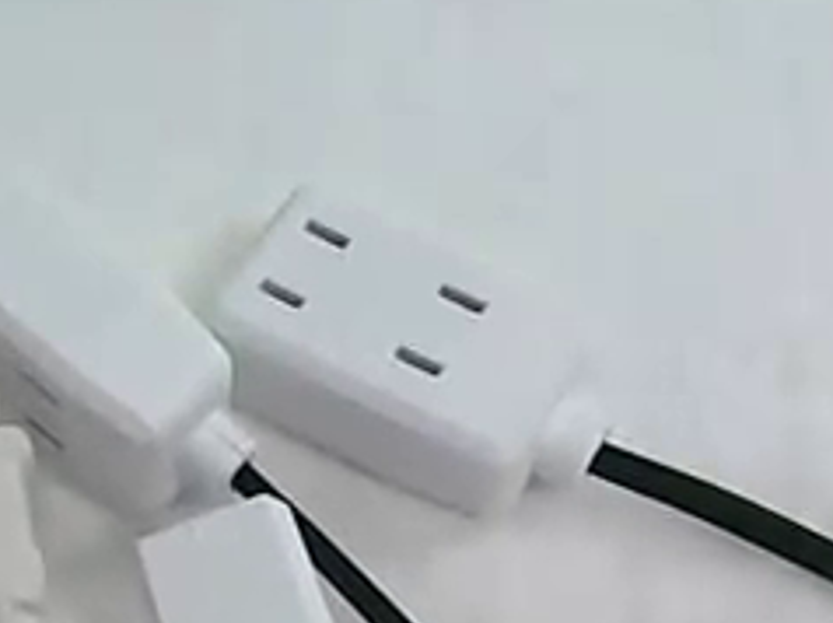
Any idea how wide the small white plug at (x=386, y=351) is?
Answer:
Somewhere near 29 mm.
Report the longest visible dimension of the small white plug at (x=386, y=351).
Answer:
Somewhere around 49 mm.
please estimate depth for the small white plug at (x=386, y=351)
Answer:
Maybe 191 mm.
